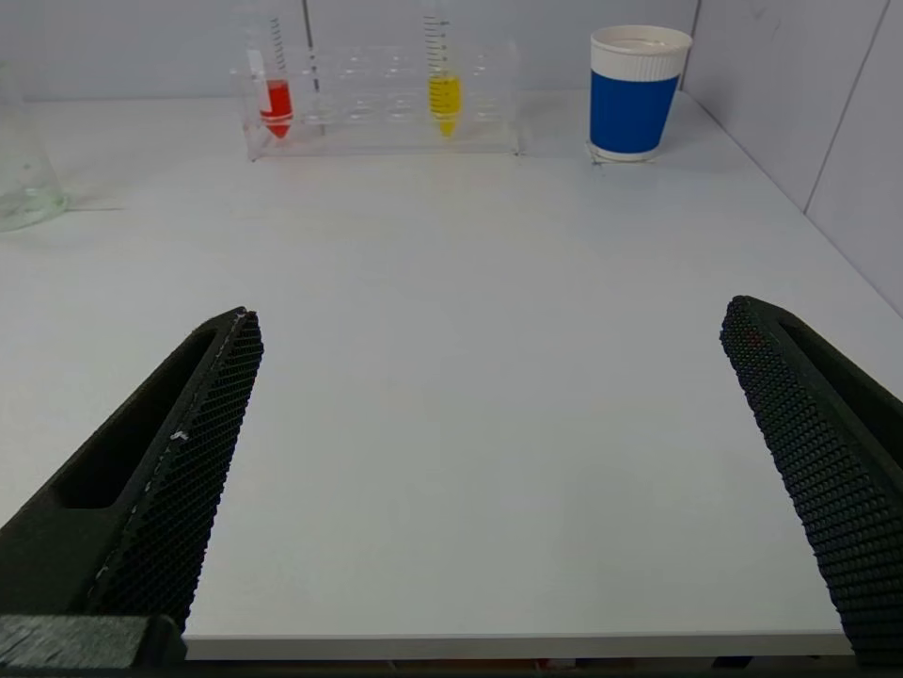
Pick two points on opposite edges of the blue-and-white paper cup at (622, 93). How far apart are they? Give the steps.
Actual span ~ 6.3 cm
Edges: (592, 93), (673, 94)
Span in the image = sqrt((673 - 592)**2 + (94 - 93)**2) = 81 px
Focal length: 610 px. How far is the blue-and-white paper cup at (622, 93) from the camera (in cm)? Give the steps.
Distance from the camera = focal length * actual span / span in the image = 610 * 6.3 / 81 = 47.4 cm
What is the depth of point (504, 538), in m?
0.241
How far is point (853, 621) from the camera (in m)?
0.082
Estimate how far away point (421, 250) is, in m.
0.409
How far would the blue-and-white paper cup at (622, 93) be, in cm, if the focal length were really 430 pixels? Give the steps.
Distance from the camera = focal length * actual span / span in the image = 430 * 6.3 / 81 = 33.4 cm
